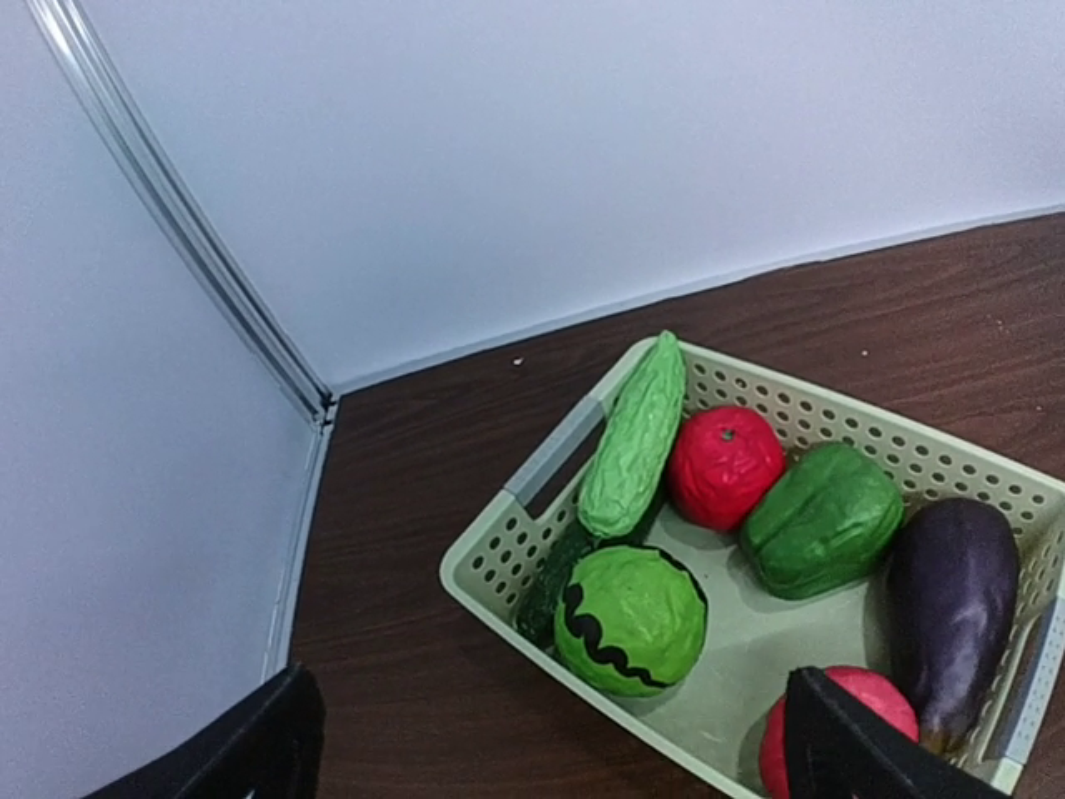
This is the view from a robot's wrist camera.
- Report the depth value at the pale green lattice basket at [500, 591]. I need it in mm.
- Approx. 322 millimetres.
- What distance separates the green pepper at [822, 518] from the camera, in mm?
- Approx. 263 millimetres.
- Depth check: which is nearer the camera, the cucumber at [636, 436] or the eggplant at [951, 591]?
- The eggplant.
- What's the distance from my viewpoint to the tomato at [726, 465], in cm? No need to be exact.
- Approx. 30 centimetres.
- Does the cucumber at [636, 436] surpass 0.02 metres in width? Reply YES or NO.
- YES.
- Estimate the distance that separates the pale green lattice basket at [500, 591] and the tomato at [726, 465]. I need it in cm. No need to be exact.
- Approx. 15 centimetres.
